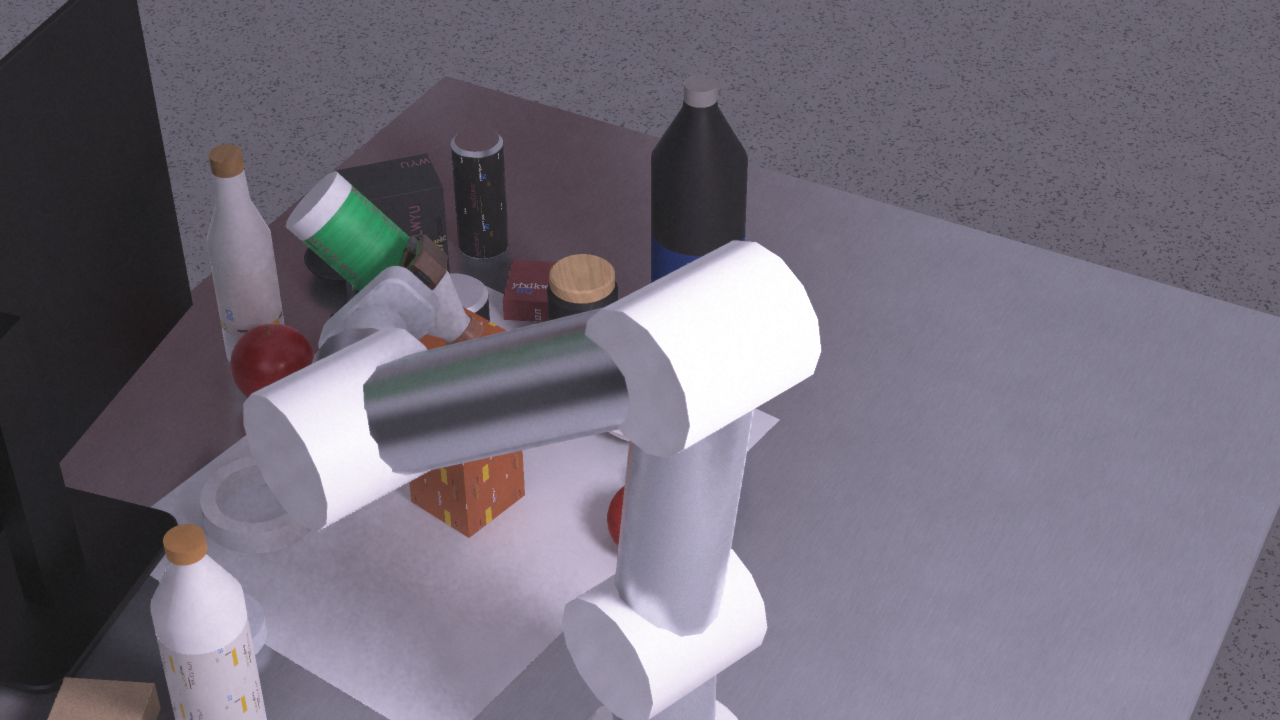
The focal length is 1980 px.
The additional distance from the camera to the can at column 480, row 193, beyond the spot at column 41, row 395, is 1.4ft.
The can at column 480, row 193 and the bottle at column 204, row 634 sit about 2.2ft from each other.
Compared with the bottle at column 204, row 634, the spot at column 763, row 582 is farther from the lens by 0.8ft.
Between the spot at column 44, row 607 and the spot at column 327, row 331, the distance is 1.4ft.
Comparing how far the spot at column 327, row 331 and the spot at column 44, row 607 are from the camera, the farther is the spot at column 44, row 607.
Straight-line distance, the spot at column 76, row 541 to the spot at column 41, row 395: 0.5ft.
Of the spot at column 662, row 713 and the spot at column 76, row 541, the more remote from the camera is the spot at column 76, row 541.
